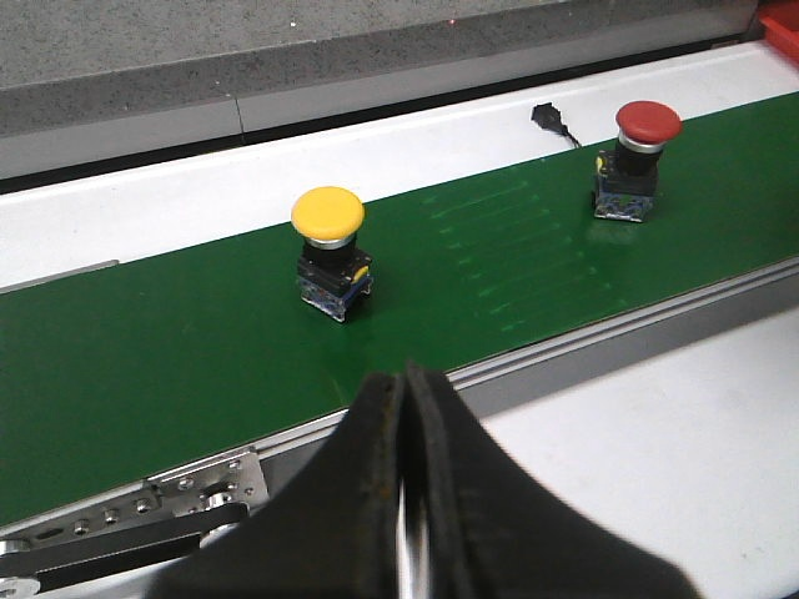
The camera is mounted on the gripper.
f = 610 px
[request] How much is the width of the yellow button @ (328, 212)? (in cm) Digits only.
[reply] 3.6
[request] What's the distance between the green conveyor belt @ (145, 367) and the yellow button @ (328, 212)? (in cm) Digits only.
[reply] 14.0
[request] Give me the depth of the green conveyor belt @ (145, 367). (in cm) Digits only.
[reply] 34.3
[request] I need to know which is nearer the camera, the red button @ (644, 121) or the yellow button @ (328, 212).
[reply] yellow button
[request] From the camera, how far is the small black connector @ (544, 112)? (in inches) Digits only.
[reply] 23.6
